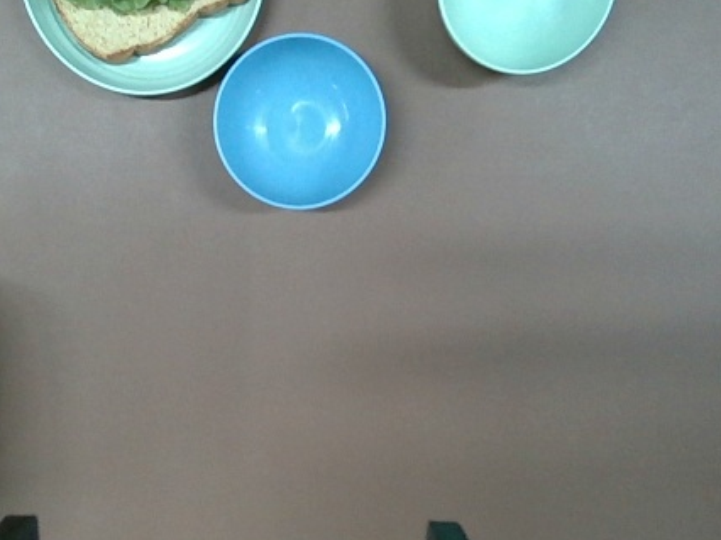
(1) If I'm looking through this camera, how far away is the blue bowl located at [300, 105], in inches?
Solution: 21.9 in.
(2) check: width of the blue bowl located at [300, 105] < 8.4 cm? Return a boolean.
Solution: False
